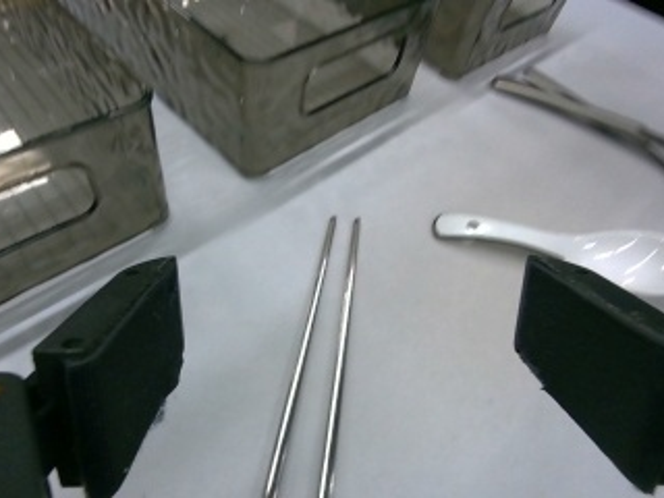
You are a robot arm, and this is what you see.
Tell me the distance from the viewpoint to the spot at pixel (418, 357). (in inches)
Depth: 8.3 inches.
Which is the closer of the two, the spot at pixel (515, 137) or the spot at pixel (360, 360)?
The spot at pixel (360, 360) is closer to the camera.
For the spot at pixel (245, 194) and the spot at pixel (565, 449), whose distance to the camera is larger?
The more distant is the spot at pixel (245, 194).
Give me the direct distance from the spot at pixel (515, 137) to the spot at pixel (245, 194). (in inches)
Around 7.7 inches, point to point.
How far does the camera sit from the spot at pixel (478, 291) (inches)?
Estimated at 9.4 inches.
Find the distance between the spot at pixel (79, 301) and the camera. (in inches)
That's 8.0 inches.
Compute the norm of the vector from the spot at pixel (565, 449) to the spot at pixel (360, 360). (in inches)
Just about 3.7 inches.
